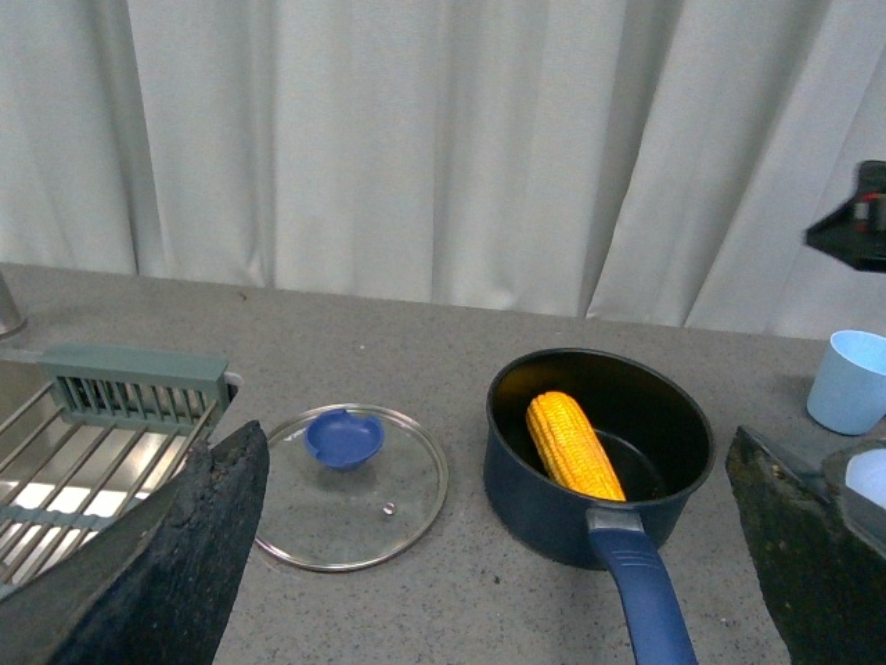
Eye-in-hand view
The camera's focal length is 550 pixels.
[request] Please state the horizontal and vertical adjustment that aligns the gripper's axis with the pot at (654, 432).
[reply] Right 0.173 m, then down 0.240 m.
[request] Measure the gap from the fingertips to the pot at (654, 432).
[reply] Approximately 0.417 m.
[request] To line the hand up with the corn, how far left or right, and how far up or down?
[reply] Right 0.092 m, then down 0.224 m.
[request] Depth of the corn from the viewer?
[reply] Approximately 0.427 m.
